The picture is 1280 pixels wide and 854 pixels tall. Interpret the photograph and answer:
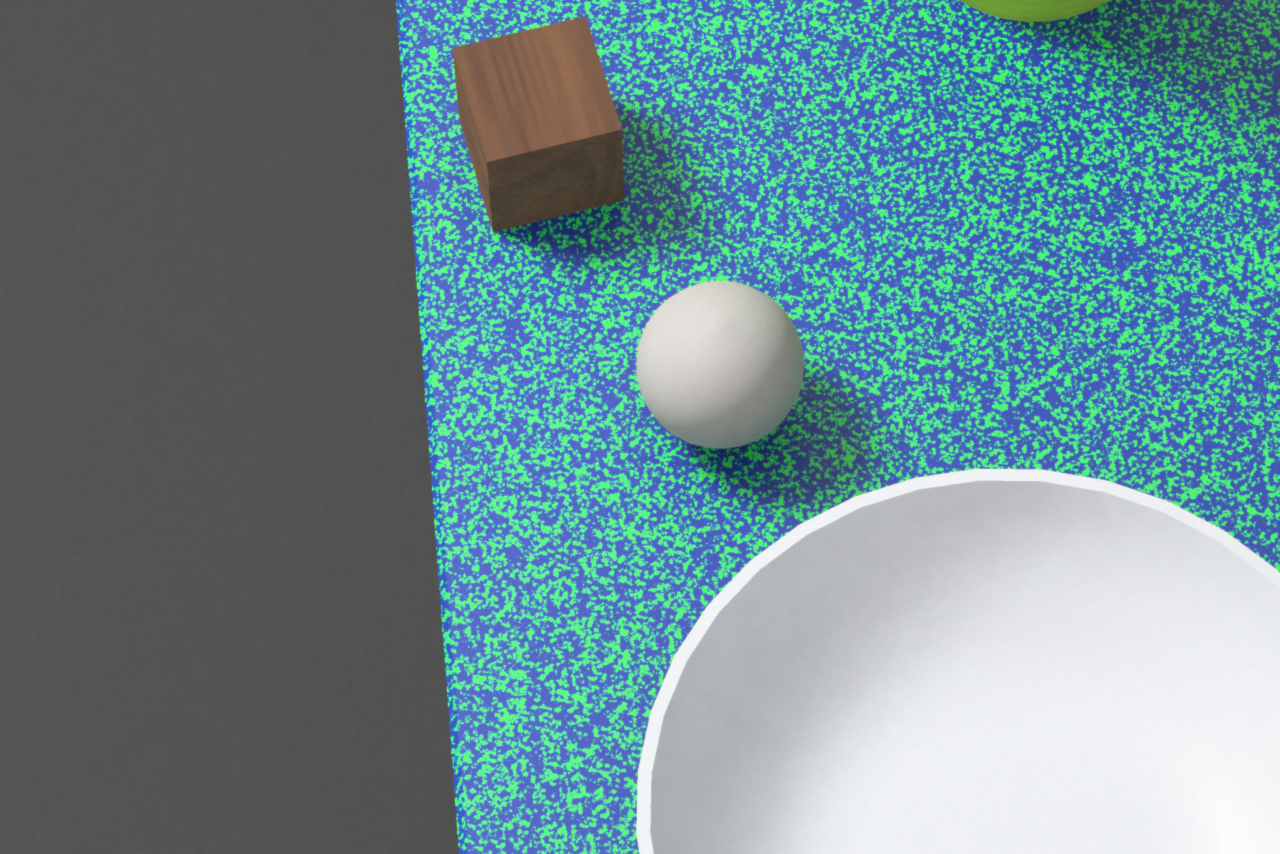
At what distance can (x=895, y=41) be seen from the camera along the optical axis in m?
1.074

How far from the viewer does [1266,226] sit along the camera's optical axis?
3.438 ft

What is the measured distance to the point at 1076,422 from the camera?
1.024m

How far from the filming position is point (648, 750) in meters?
0.944

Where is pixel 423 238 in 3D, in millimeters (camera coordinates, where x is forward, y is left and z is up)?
(1050, 53, 46)

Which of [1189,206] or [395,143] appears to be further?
[395,143]

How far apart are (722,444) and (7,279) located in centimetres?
86.4

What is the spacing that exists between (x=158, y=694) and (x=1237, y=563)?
0.832 metres

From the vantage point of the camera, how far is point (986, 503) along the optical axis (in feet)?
3.209

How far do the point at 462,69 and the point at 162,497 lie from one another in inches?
29.85

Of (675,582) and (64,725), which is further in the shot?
(64,725)

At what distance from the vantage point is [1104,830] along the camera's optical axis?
97.1 centimetres

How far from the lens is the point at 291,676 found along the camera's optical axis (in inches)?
68.00

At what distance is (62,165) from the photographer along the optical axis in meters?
1.840

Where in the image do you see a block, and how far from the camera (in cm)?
(539, 123), 102.5 cm

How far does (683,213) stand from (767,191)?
0.022m

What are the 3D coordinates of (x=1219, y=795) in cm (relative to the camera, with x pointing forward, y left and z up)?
(97.1, -13.2, -8.4)

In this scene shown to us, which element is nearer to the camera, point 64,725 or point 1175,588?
point 1175,588
